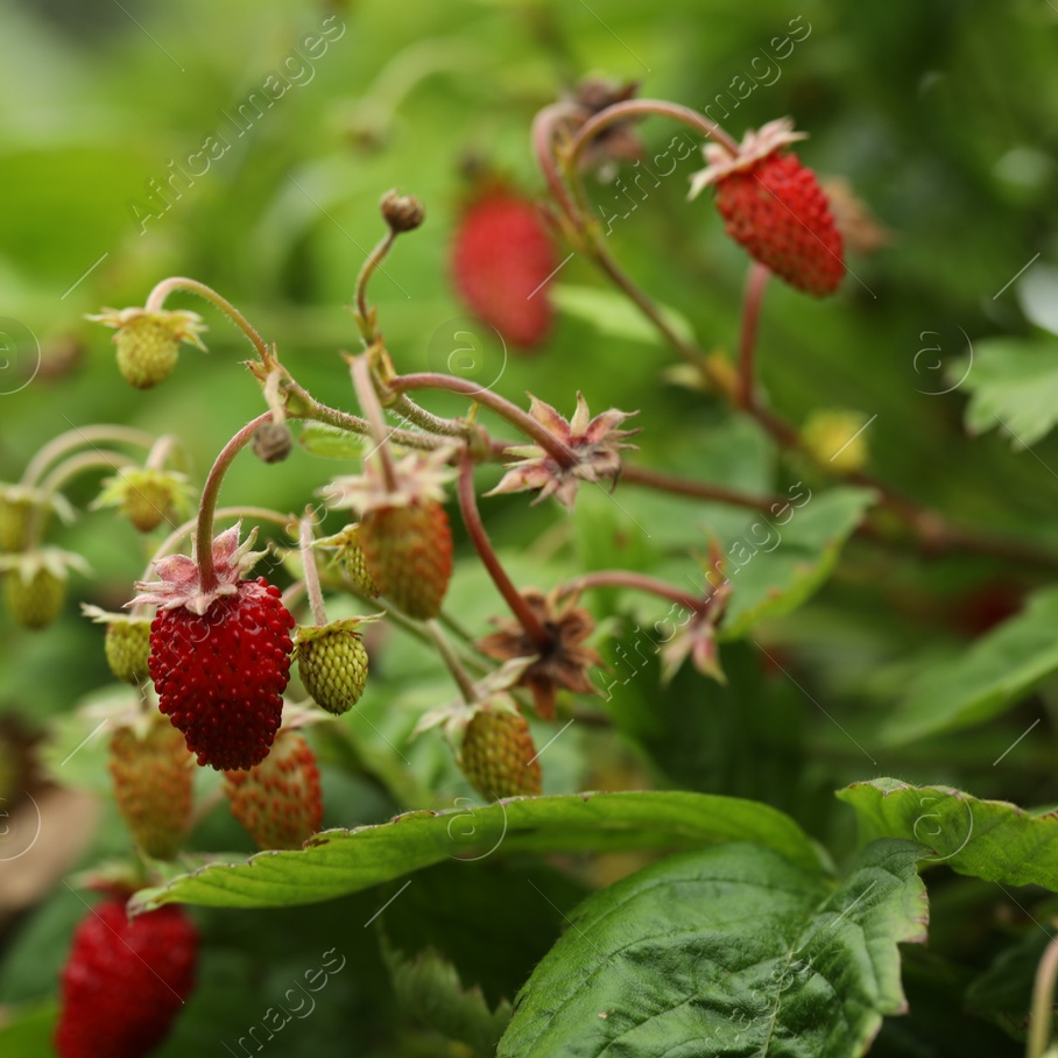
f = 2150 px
**camera to the small green unripe strawberry @ <153, 784> distance pls
In inches, please. Reply in plain English.**
The camera is 6.8 in from the small green unripe strawberry @ <153, 784>.

**distance from camera to the thin curved stem @ <492, 557>? In inches, please. Reply in plain English.**
It's about 6.4 in away.

**Given 3 in, is the large green leaf @ <486, 837> nearer the camera than that?**
no

**Work out how far the strawberry calyx @ <192, 577> is from the camera's viewpoint. In inches, please. Reply in plain English.**
The depth is 6.2 in.

**How far back from the lens is pixel <622, 988>? In inches, please. Reply in plain English.**
6.1 in from the camera.

**Check whether the distance from the camera to the ripe red strawberry @ <220, 654> exceeds 9.2 in.**
no

**Camera-to-pixel <622, 662> range? In inches, please. Reply in plain English.**
7.2 in, roughly.

**distance camera pixel <559, 869>
In inches, please. Reply in plain English.**
7.0 in or so.

